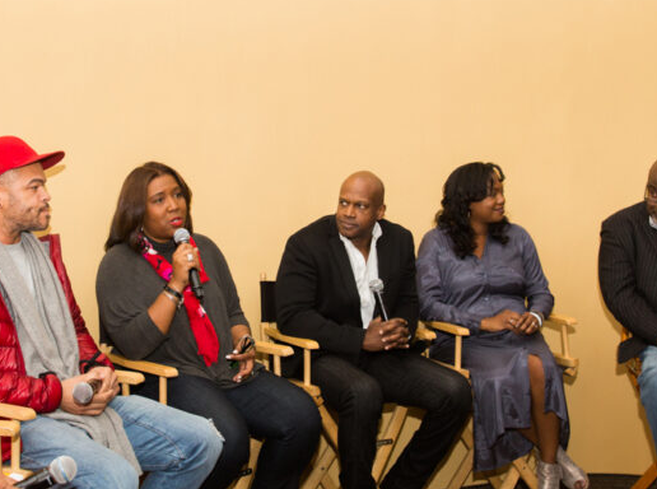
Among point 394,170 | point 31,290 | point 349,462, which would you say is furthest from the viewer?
point 394,170

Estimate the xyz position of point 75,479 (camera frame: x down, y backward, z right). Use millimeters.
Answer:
(620, -2642, -670)

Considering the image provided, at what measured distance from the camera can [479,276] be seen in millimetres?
3998

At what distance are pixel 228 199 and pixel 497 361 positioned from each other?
1.22 metres

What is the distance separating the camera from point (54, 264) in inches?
121

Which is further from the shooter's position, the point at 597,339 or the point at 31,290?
the point at 597,339

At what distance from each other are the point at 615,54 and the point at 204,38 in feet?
6.73

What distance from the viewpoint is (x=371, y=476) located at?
343 cm

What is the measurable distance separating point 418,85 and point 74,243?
165 cm

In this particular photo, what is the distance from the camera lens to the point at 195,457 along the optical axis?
2.94 metres

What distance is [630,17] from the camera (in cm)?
461

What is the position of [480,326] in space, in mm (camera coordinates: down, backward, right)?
(325, -3923, 610)

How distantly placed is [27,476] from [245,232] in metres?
1.69

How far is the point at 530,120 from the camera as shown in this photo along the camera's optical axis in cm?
448

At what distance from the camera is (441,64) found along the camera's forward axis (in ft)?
14.0

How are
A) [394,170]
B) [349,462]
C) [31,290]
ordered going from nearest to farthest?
[31,290], [349,462], [394,170]

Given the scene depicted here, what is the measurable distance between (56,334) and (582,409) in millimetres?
2651

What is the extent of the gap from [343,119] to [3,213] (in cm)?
164

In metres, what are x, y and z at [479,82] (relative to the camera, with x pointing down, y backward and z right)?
(-0.74, -4.37, 0.69)

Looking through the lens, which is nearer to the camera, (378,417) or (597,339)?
(378,417)

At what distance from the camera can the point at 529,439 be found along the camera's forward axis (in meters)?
3.78

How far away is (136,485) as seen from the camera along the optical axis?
8.94 ft

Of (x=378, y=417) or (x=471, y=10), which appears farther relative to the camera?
(x=471, y=10)
